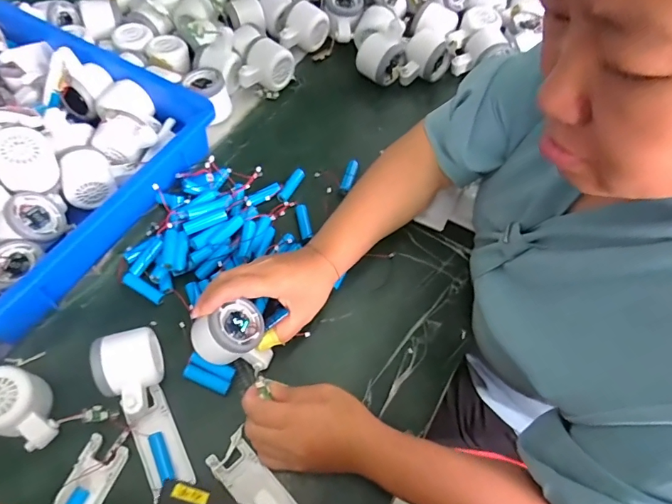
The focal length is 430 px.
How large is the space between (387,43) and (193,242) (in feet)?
1.380

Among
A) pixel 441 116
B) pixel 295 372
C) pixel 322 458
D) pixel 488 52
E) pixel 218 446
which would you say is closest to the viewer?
pixel 322 458

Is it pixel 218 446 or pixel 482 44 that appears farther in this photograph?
pixel 482 44

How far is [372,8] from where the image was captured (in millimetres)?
716

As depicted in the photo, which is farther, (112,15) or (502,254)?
(112,15)

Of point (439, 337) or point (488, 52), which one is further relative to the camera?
point (488, 52)

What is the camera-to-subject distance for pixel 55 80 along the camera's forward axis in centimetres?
53.5

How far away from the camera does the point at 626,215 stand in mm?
334

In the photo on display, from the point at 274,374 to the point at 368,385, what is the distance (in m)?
0.100

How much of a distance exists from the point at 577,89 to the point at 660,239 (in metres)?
0.143

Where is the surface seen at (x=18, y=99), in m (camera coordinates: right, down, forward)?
(-0.414, -0.197, 0.558)

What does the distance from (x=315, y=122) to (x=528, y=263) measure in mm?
371

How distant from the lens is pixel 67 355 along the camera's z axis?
43.5 centimetres

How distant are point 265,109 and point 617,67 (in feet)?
1.695

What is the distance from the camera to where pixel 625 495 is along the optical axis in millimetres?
315

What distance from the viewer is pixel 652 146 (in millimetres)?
222

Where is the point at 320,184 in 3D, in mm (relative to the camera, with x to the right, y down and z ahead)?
(-22, -86, 571)

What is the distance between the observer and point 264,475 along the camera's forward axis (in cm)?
38.9

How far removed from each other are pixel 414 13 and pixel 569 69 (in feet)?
1.878

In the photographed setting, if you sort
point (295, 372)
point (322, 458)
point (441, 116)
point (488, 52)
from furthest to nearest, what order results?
point (488, 52), point (441, 116), point (295, 372), point (322, 458)

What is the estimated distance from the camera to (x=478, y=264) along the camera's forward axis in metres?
0.481

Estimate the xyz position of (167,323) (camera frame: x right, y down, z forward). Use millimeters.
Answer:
(-187, 79, 464)

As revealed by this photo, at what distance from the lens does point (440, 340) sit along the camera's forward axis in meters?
0.476
